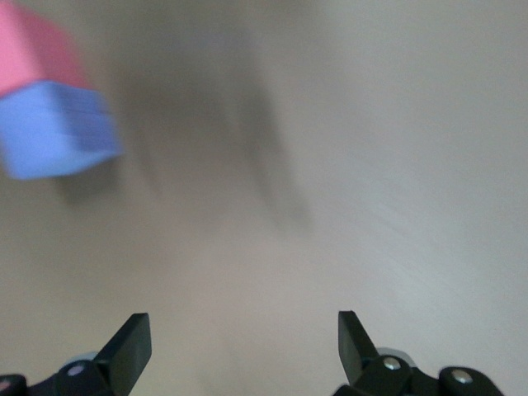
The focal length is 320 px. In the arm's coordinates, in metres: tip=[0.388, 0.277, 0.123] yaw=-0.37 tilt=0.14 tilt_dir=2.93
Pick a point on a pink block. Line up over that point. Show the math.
Pink block: pixel (37, 51)
Where the gripper would land: (271, 246)
Offset right in the picture ~ -0.181 m
Offset up in the picture ~ 0.166 m
Picture right, in the arm's axes = (cos(yaw), sin(yaw)) = (cos(-0.37), sin(-0.37)) = (0.932, -0.362)
Picture up, in the arm's axes = (-sin(yaw), cos(yaw)) = (0.362, 0.932)
Move = offset right * picture right + offset up * picture up = -0.181 * (0.932, -0.362) + 0.166 * (0.362, 0.932) = (-0.109, 0.220) m
Target = tip + move = (0.388, 0.277) + (-0.109, 0.220) = (0.279, 0.497) m
Length of the move = sqrt((-0.109)**2 + 0.220**2) = 0.246 m
Lined up before the move (within 0.02 m)? 0.246 >= 0.02, so no
